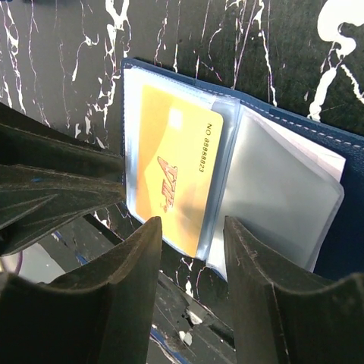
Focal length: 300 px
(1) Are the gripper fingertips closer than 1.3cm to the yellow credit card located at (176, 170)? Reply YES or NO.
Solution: NO
